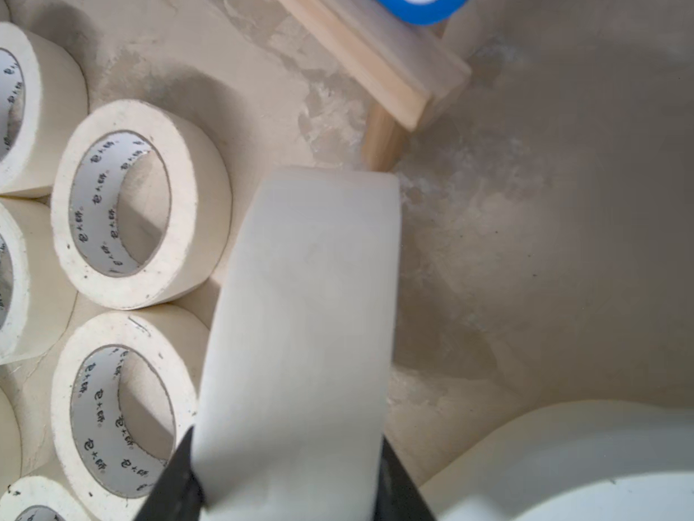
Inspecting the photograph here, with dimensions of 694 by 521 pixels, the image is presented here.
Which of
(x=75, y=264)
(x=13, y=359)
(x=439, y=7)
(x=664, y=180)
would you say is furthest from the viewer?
(x=13, y=359)

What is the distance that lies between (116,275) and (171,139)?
0.086 meters

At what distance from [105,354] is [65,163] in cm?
12.0

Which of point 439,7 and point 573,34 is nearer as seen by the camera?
point 439,7

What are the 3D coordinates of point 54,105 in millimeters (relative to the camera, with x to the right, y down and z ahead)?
(-204, -100, 227)

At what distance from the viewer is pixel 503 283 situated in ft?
0.639

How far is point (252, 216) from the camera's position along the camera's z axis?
7.6 centimetres

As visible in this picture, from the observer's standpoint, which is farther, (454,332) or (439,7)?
(454,332)

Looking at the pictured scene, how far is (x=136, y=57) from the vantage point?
0.245 meters

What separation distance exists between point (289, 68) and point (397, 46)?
12.3cm

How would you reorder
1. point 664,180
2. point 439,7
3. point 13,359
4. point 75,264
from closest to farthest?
point 439,7
point 664,180
point 75,264
point 13,359

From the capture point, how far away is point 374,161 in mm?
196

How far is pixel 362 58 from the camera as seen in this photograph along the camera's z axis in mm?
121

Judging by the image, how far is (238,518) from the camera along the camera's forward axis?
6.4cm

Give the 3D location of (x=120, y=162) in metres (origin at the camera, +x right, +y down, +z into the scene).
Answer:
(-0.157, -0.063, 0.235)

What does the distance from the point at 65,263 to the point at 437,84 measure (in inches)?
9.35

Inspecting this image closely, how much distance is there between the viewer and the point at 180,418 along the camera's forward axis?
0.199 metres

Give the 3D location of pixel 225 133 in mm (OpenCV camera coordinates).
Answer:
(-79, -77, 231)

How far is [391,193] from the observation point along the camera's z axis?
0.283 ft

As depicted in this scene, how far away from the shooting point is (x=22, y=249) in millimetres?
227

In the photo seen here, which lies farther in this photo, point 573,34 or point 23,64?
point 23,64

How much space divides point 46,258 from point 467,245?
0.895 feet

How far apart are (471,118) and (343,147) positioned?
6.6 cm
